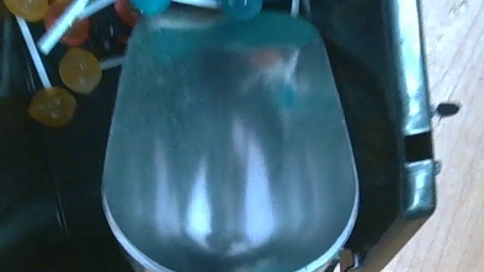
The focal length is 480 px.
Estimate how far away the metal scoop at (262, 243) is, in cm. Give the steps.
Real span ~ 4.4 cm
Opposite edges: (121, 243), (342, 243)
Apparent span = 342 - 121 = 221 px
Depth = focal length * real span / apparent span = 480 * 4.4 / 221 = 9.6 cm
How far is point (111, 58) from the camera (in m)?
0.170
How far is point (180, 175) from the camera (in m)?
0.101
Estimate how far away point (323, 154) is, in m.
0.109
